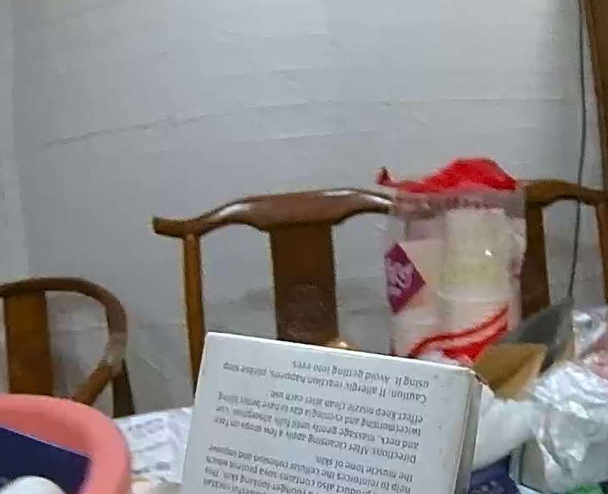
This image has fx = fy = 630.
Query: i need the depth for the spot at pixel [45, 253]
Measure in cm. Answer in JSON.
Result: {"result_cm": 145.8}
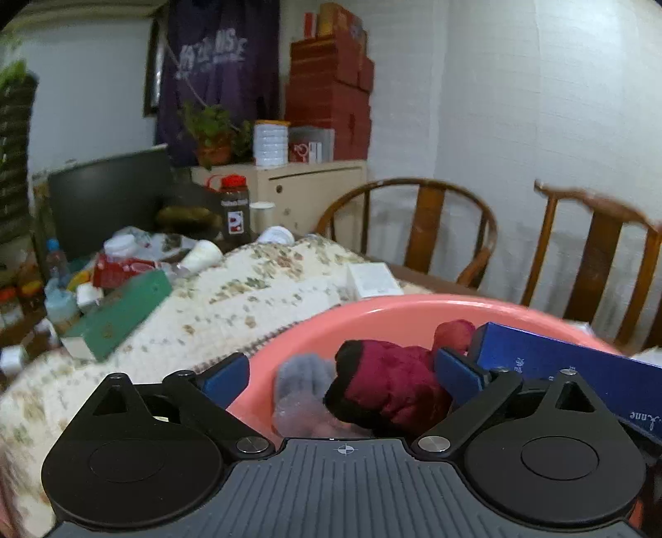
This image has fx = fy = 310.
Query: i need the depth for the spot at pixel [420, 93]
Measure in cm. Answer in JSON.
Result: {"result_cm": 117.2}
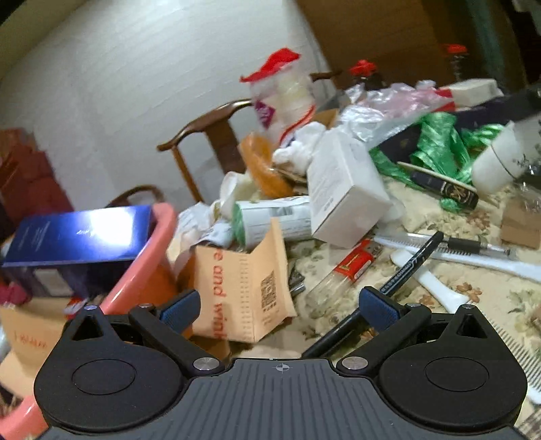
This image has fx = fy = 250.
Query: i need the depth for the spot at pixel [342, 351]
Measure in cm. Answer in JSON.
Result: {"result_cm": 14.8}
